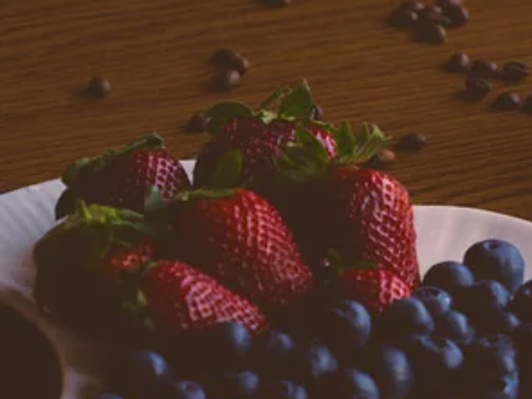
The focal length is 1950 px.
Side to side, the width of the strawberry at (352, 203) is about 3.1 centimeters.
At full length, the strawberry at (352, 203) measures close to 5.8 centimeters.
